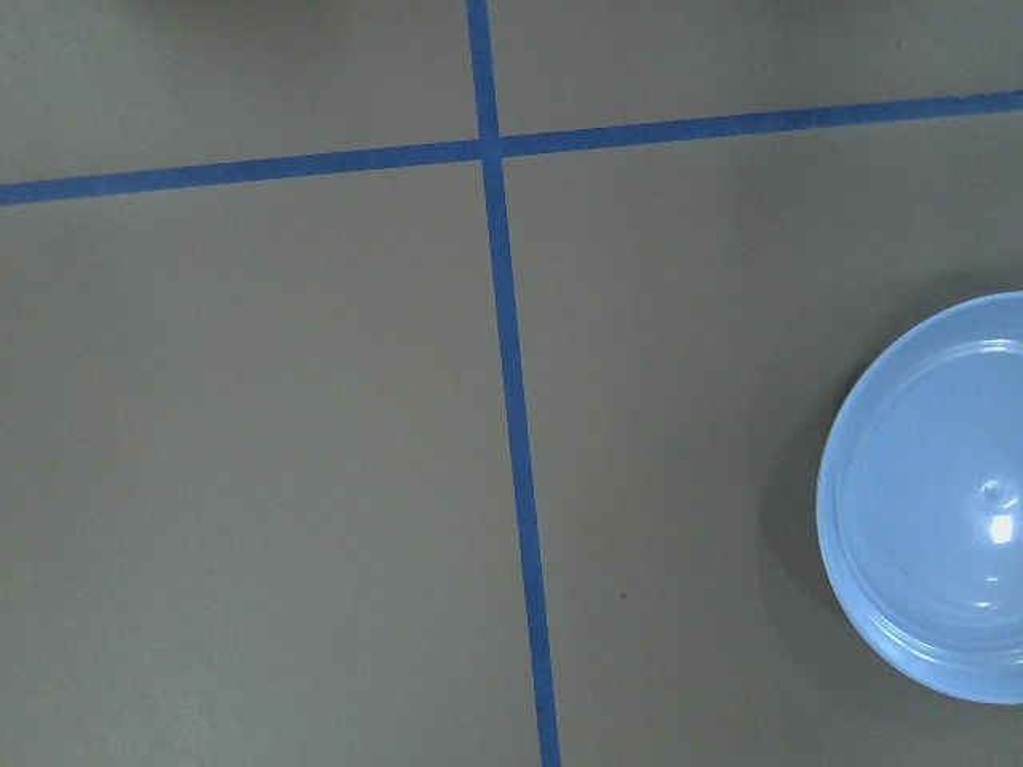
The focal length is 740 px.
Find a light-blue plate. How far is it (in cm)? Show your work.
Position in the image: (943, 513)
Opposite edges: (919, 325), (919, 681)
Apparent size = 681 - 325 = 356 px
Real size ≈ 17.7 cm
Depth = focal length * real size / apparent size = 740 * 17.7 / 356 = 36.8 cm
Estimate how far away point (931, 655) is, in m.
0.37
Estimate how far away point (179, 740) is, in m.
0.38
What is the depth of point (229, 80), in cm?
35.5
